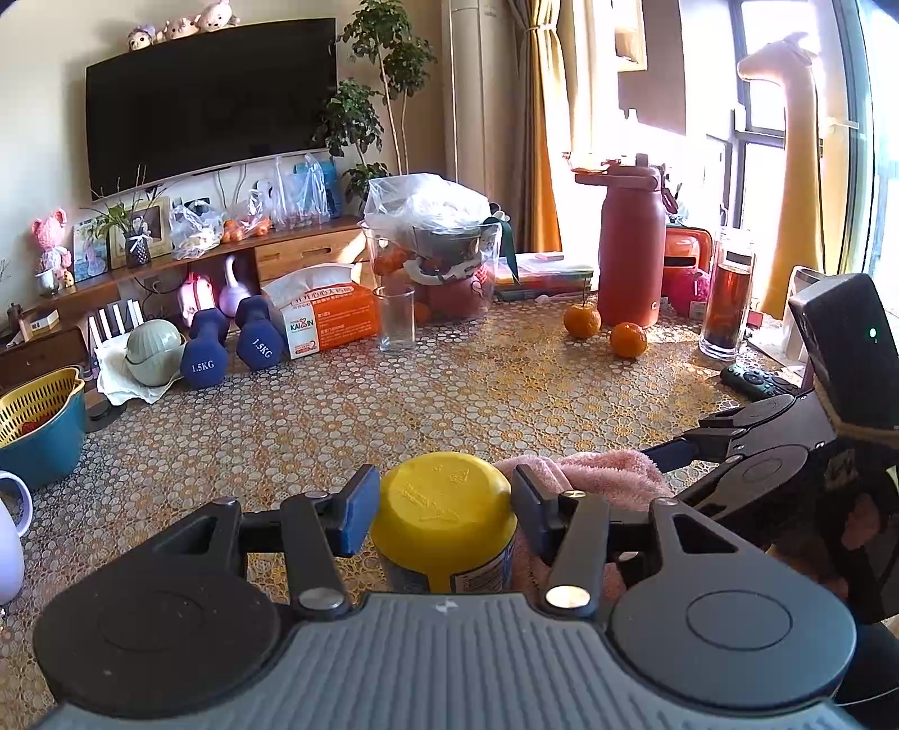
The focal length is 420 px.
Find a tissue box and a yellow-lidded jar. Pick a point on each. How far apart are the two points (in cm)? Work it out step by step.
Tissue box: pixel (335, 313), depth ≈ 53.5 cm
Yellow-lidded jar: pixel (444, 523), depth ≈ 13.5 cm
Difference in the image plane ≈ 19.3 cm
Depth difference = 53.5 - 13.5 = 40.0 cm
Total distance = √(difference in the image plane² + depth difference²) = √(19.3² + 40.0²) = 44.4 cm
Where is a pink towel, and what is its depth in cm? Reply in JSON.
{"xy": [629, 480], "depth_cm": 20.1}
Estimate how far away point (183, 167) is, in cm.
139.1
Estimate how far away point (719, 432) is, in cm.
19.7
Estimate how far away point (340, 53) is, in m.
1.401
